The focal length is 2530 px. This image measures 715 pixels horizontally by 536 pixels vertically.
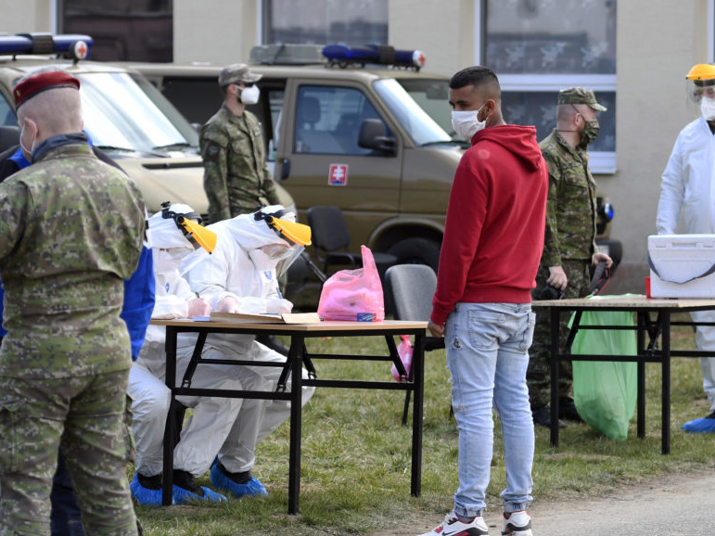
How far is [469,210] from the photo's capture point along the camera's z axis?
399 inches

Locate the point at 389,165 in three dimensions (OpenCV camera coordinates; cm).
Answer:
(27, -85, 2106)

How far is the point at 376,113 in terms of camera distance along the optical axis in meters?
21.2

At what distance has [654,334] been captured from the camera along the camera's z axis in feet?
47.6

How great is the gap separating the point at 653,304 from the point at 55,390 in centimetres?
680

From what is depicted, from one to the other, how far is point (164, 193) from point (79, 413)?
11.2 m

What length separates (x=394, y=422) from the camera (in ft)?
51.0

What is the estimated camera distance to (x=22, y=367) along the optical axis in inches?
282

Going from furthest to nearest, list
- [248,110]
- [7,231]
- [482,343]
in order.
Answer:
[248,110] > [482,343] > [7,231]

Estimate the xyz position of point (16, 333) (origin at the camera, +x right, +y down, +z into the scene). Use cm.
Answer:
(-98, 19, 723)

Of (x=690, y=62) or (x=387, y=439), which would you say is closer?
(x=387, y=439)

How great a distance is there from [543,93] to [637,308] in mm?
13034

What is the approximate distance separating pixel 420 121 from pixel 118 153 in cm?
323

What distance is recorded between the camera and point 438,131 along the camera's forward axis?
21.2 metres

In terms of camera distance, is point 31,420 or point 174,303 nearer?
point 31,420

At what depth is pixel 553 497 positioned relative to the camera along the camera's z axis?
12174mm

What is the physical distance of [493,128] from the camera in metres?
10.4

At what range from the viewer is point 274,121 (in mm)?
22284

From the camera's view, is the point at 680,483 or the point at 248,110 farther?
the point at 248,110

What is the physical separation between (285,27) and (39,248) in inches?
839

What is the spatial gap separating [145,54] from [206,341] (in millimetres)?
17562

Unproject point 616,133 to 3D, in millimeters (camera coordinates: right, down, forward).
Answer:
(2643, -1378, 25835)

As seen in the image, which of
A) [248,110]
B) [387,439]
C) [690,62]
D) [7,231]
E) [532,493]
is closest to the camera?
[7,231]
